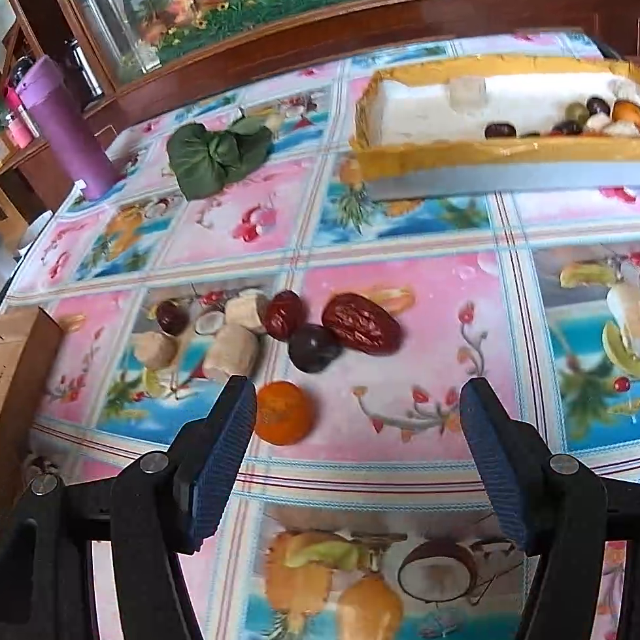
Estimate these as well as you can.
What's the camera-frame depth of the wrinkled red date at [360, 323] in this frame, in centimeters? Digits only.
20.9
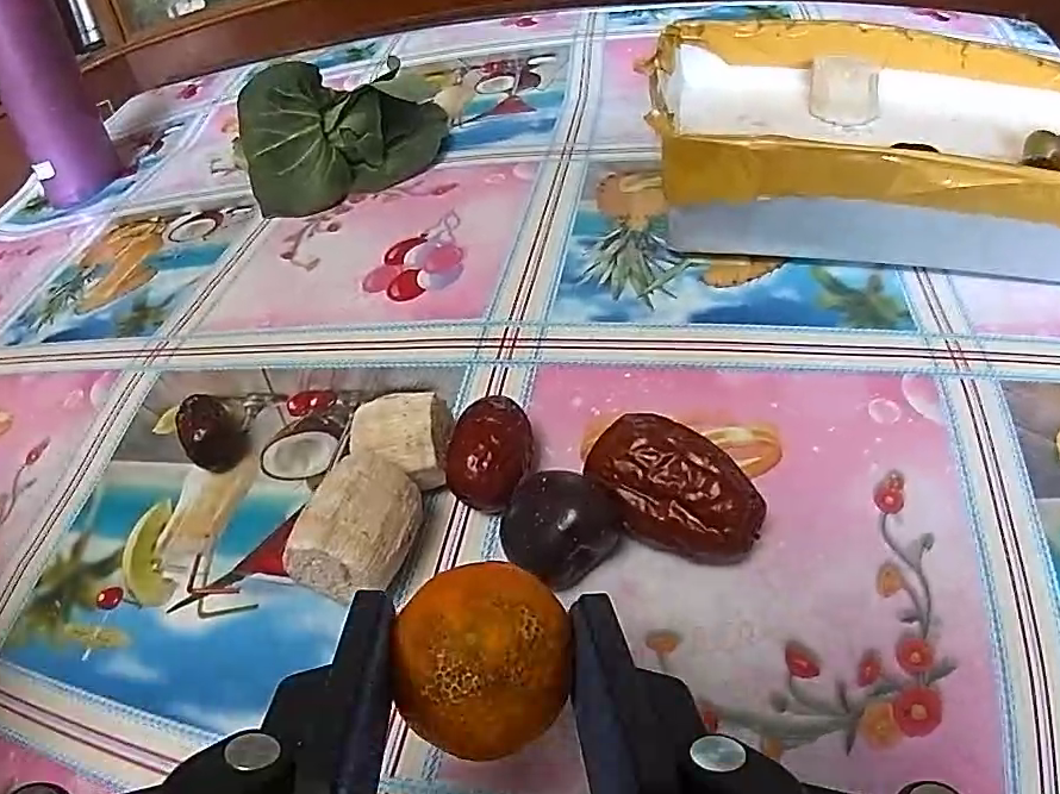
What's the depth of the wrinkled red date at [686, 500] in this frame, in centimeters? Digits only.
15.9
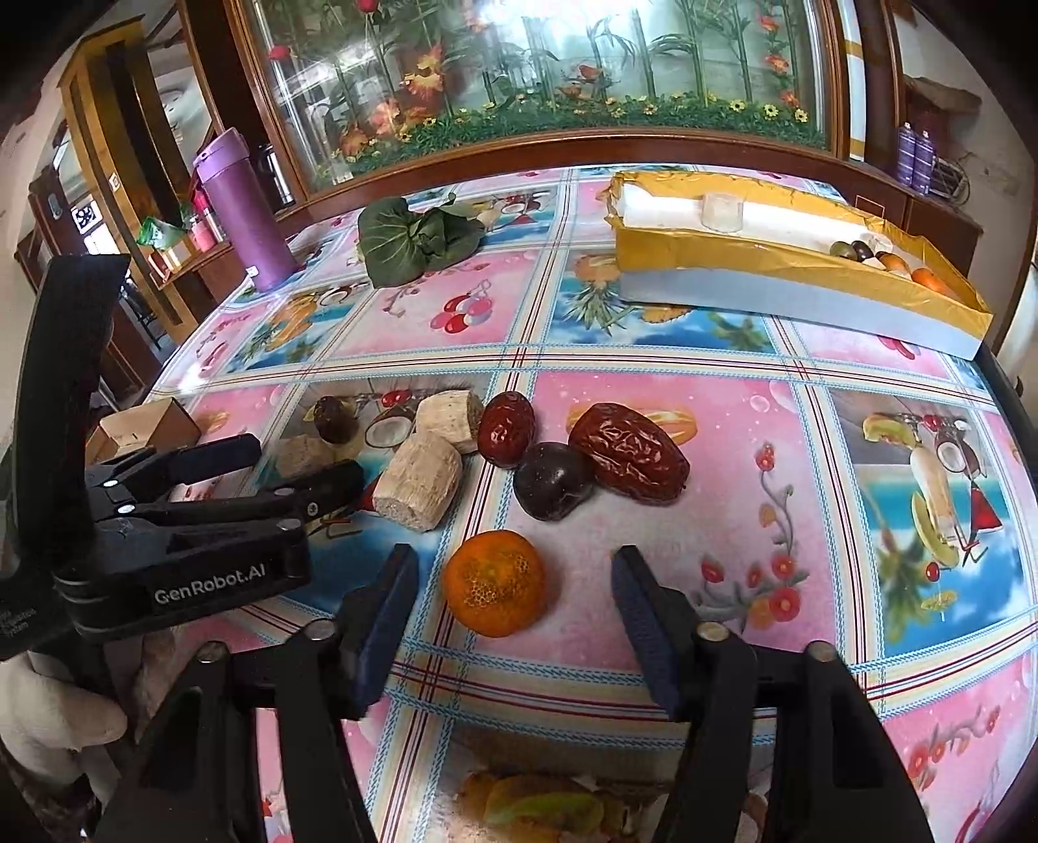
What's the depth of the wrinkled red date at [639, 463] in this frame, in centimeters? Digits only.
12.8
